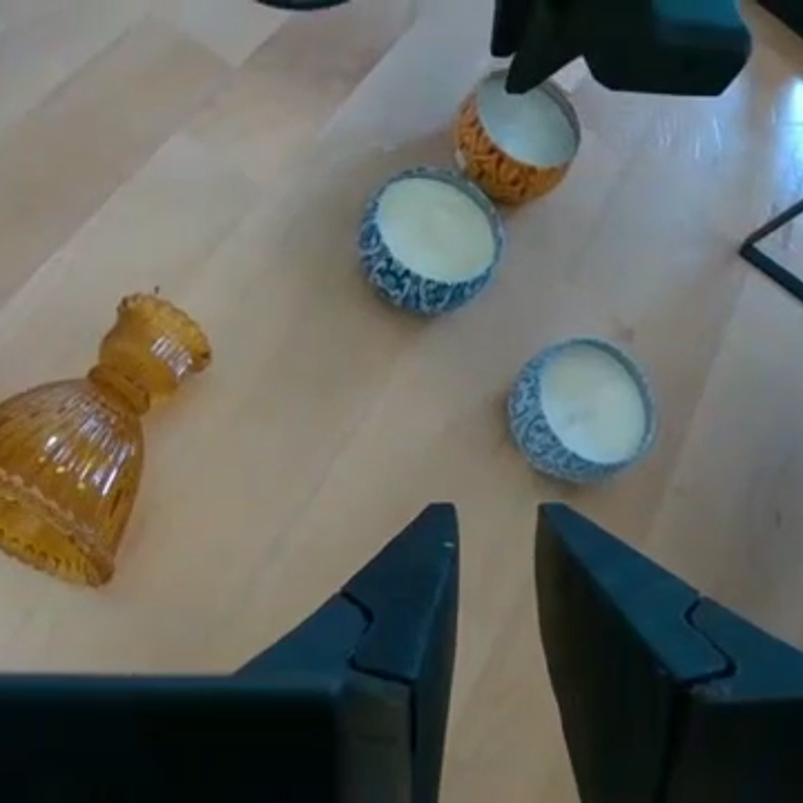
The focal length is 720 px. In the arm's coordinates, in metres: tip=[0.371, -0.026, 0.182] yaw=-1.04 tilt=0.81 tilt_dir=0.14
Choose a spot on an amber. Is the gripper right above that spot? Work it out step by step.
Amber: pixel (30, 471)
Where the gripper would land: (273, 633)
Error right in the picture ≈ -0.083 m
Error up in the picture ≈ 0.038 m
Picture right, in the arm's axes = (cos(yaw), sin(yaw)) = (cos(-1.04), sin(-1.04)) = (0.506, -0.862)
Picture up, in the arm's axes = (-sin(yaw), cos(yaw)) = (0.862, 0.506)
Move = error right * picture right + error up * picture up = -0.083 * (0.506, -0.862) + 0.038 * (0.862, 0.506) = (-0.009, 0.091) m
Target = tip + move = (0.371, -0.026) + (-0.009, 0.091) = (0.362, 0.065) m
Distance to move = sqrt((-0.009)^2 + 0.091^2) = 0.091 m
Lined up (within 0.02 m)? 0.091 >= 0.02, so no
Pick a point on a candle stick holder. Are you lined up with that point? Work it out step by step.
Candle stick holder: pixel (581, 398)
Where the gripper would land: (273, 633)
Error right in the picture ≈ 0.120 m
Error up in the picture ≈ 0.099 m
Picture right, in the arm's axes = (cos(yaw), sin(yaw)) = (cos(-1.04), sin(-1.04)) = (0.506, -0.862)
Picture up, in the arm's axes = (-sin(yaw), cos(yaw)) = (0.862, 0.506)
Move = error right * picture right + error up * picture up = 0.120 * (0.506, -0.862) + 0.099 * (0.862, 0.506) = (0.146, -0.053) m
Target = tip + move = (0.371, -0.026) + (0.146, -0.053) = (0.517, -0.079) m
Distance to move = sqrt(0.146^2 + (-0.053)^2) = 0.155 m
Lined up (within 0.02 m)? 0.155 >= 0.02, so no
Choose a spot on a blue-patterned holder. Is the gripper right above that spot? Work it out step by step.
Blue-patterned holder: pixel (431, 297)
Where the gripper would land: (273, 633)
Error right in the picture ≈ 0.051 m
Error up in the picture ≈ 0.137 m
Picture right, in the arm's axes = (cos(yaw), sin(yaw)) = (cos(-1.04), sin(-1.04)) = (0.506, -0.862)
Picture up, in the arm's axes = (-sin(yaw), cos(yaw)) = (0.862, 0.506)
Move = error right * picture right + error up * picture up = 0.051 * (0.506, -0.862) + 0.137 * (0.862, 0.506) = (0.144, 0.025) m
Target = tip + move = (0.371, -0.026) + (0.144, 0.025) = (0.515, -0.001) m
Distance to move = sqrt(0.144^2 + 0.025^2) = 0.146 m
Lined up (within 0.02 m)? 0.146 >= 0.02, so no
